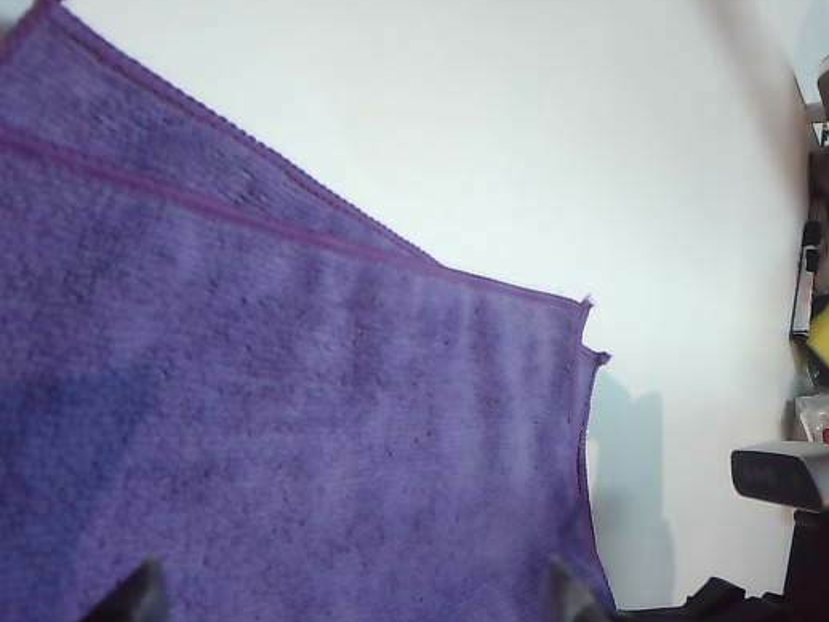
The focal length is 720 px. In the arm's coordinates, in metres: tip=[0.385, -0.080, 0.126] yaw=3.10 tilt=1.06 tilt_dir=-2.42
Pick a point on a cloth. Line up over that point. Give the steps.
Cloth: pixel (330, 424)
Going straight down, the gripper lands at: (24, 510)
Error right in the image ≈ 0.084 m
Error up in the image ≈ 0.017 m
Image right, in the arm's axes = (cos(yaw), sin(yaw)) = (cos(3.10), sin(3.10)) = (-0.999, 0.042)
Image up, in the arm's axes = (-sin(yaw), cos(yaw)) = (-0.042, -0.999)
Move = error right × image right + error up × image up = 0.084 × (-0.999, 0.042) + 0.017 × (-0.042, -0.999) = (-0.085, -0.013) m
Goal = tip + move = (0.385, -0.080) + (-0.085, -0.013) = (0.300, -0.093) m
Distance to move = √((-0.085)² + (-0.013)²) = 0.086 m
Lined up before the move (within 0.02 m)? 0.086 ≥ 0.02, so no
